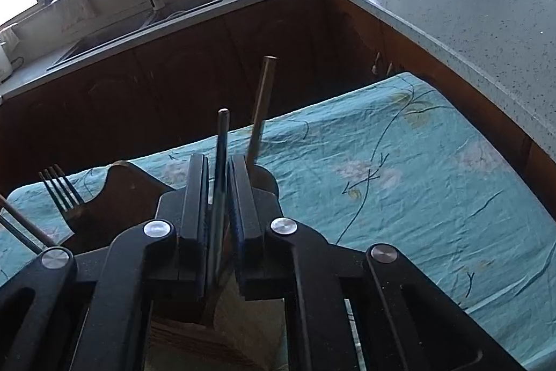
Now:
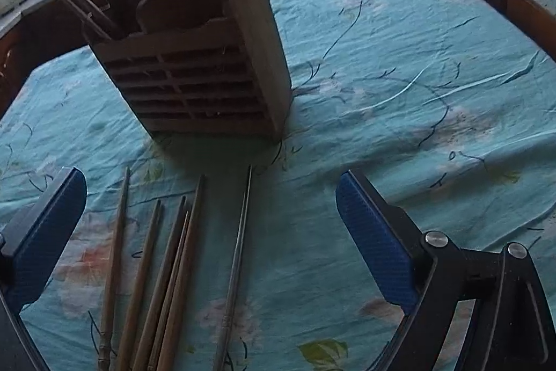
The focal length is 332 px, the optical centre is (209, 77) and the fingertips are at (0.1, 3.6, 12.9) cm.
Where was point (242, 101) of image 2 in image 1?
[228, 354]
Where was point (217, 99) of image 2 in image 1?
[202, 349]
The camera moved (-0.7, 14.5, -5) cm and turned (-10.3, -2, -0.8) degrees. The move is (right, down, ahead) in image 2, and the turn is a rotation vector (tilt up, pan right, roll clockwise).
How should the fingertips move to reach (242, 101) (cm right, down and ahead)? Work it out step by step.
Same point in image 1: (228, 354)
Lens distortion: too large to triangulate
Estimated depth ≈ 25.1 cm
Right of the camera = (x - centre x) · depth / focal length = (242 - 209) · 25.1 / 332 = 2.5 cm
Down from the camera = (y - centre y) · depth / focal length = (101 - 77) · 25.1 / 332 = 1.8 cm
Offset = (right, down, depth) - fingertips = (2.5, 1.8, 25.1) - (0.1, 3.6, 12.9) = (2.4, -1.8, 12.2) cm
Would closing now pinch that exact spot? no
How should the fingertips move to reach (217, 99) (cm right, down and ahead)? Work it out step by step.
Same point in image 1: (202, 349)
Lens distortion: too large to triangulate
Estimated depth ≈ 25.9 cm
Right of the camera = (x - centre x) · depth / focal length = (217 - 209) · 25.9 / 332 = 0.6 cm
Down from the camera = (y - centre y) · depth / focal length = (99 - 77) · 25.9 / 332 = 1.7 cm
Offset = (right, down, depth) - fingertips = (0.6, 1.7, 25.9) - (0.1, 3.6, 12.9) = (0.5, -1.9, 13.0) cm
Would closing now pinch that exact spot? no
